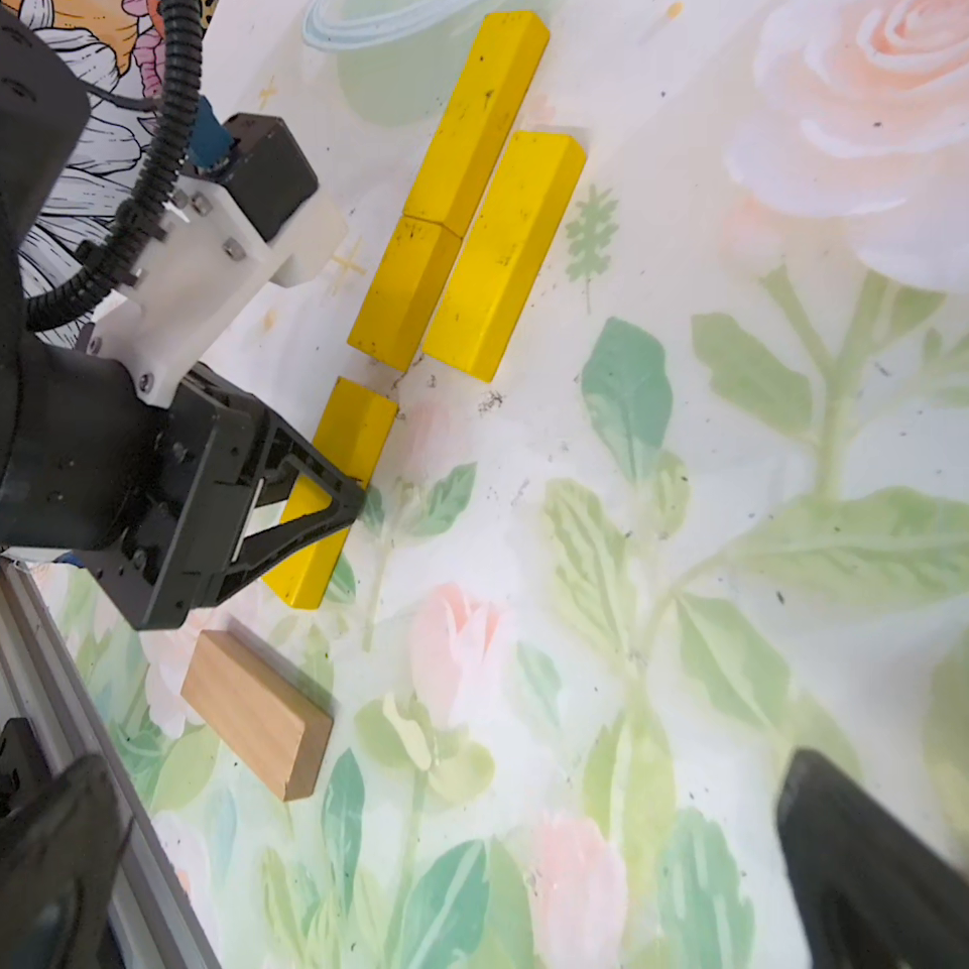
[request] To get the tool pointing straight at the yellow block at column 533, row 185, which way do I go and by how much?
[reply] 32mm to the right / 38mm up.
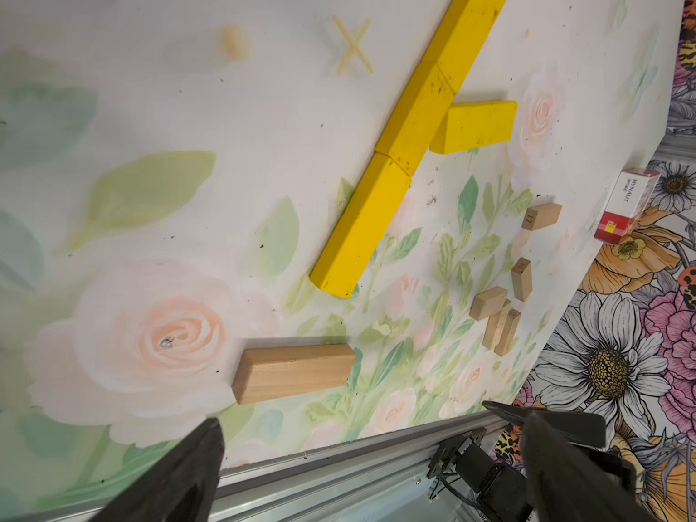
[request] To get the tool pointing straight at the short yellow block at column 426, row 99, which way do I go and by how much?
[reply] 32mm to the right / 88mm up.
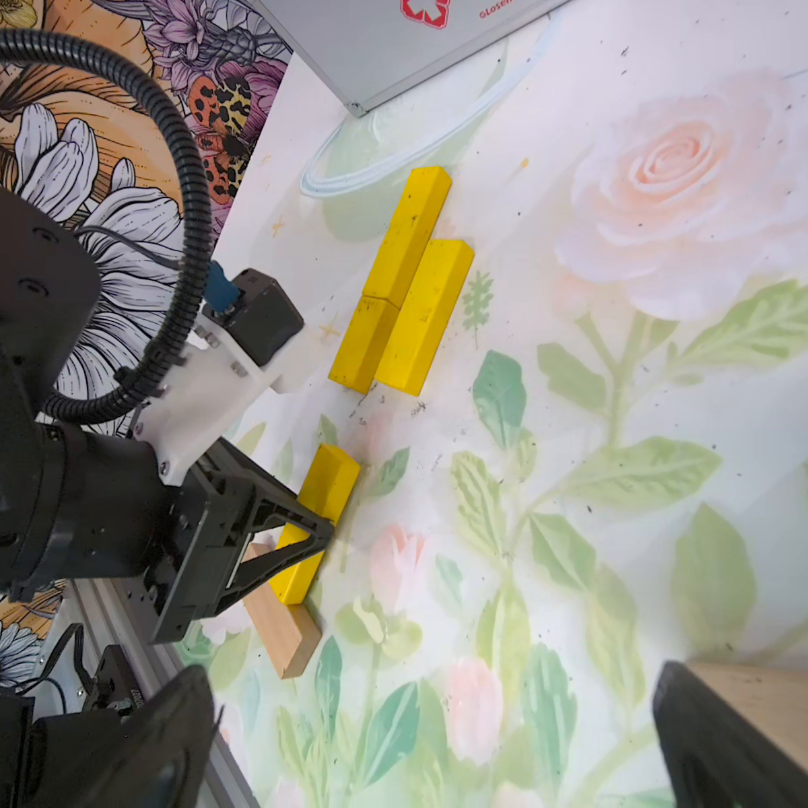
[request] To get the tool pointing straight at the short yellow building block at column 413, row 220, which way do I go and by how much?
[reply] 14mm to the left / 65mm up.
